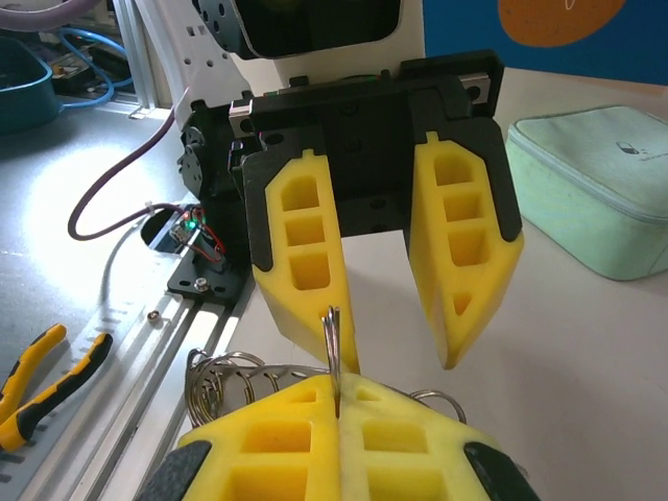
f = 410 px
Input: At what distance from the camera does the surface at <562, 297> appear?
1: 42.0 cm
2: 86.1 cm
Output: 1
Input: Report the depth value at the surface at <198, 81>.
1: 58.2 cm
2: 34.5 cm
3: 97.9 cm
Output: 2
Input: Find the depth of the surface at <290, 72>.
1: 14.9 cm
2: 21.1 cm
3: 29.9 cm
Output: 1
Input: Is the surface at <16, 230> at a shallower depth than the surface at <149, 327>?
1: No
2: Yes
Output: 1
